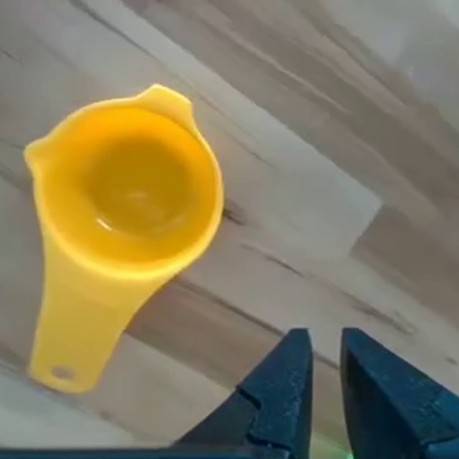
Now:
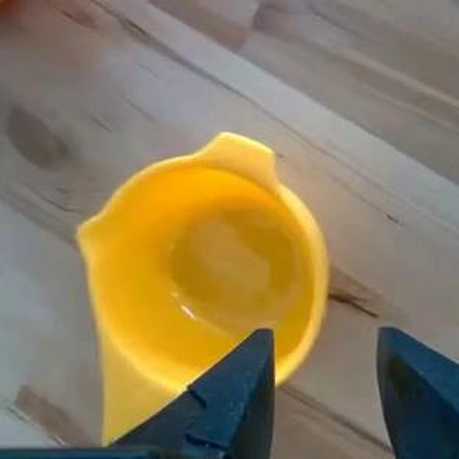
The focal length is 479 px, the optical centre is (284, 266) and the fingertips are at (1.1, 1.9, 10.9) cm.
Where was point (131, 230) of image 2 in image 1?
[67, 153]
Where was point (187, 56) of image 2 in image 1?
[99, 12]
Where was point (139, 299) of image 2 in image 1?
[69, 209]
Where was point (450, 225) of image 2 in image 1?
[292, 162]
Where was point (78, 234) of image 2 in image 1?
[26, 153]
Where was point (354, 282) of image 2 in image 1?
[228, 200]
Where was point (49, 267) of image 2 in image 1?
out of view
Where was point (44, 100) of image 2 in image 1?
out of view
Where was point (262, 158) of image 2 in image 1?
[184, 106]
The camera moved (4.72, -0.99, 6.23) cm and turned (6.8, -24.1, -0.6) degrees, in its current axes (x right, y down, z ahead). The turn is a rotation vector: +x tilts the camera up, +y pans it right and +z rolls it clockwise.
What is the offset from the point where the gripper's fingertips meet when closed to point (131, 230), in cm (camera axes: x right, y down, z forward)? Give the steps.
Same point in image 1: (67, 153)
Lens distortion: small
With the camera's turn undone = (67, 153) rotated by (-6.8, 24.1, 0.6) degrees = (285, 219)
Shift in x = 285 - 131 = 154 px
Pixels from centre = 285 - 284 = 1 px
Depth = (focal length · move right - pixels from centre · move ahead) / shift = (479 · 4.72 - 1 · 6.23) / 154 = (2260.88 - 6.23) / 154 = 2254.65 / 154 = 14.6 cm
Right of the camera = (x - centre x) · depth / focal length = (131 - 284) · 14.6 / 479 = -4.7 cm
Down from the camera = (y - centre y) · depth / focal length = (230 - 266) · 14.6 / 479 = -1.1 cm
Offset = (right, down, depth) - fingertips = (-4.7, -1.1, 14.6) - (1.1, 1.9, 10.9) = (-5.8, -3.0, 3.7) cm
If I closed now, would that point be between the fingertips? no
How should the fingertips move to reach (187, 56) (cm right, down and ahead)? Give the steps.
Same point in image 1: (99, 12)
Lens distortion: small
With the camera's turn undone = (99, 12) rotated by (-6.8, 24.1, 0.6) degrees = (315, 94)
Shift in x = 315 - 187 = 128 px
Pixels from centre = 315 - 284 = 31 px
Depth = (focal length · move right - pixels from centre · move ahead) / shift = (479 · 4.72 - 31 · 6.23) / 128 = (2260.88 - 193.13) / 128 = 2067.75 / 128 = 16.2 cm
Right of the camera = (x - centre x) · depth / focal length = (187 - 284) · 16.2 / 479 = -3.3 cm
Down from the camera = (y - centre y) · depth / focal length = (56 - 266) · 16.2 / 479 = -7.1 cm
Offset = (right, down, depth) - fingertips = (-3.3, -7.1, 16.2) - (1.1, 1.9, 10.9) = (-4.4, -9.0, 5.3) cm
If I closed now, would that point be between the fingertips? no
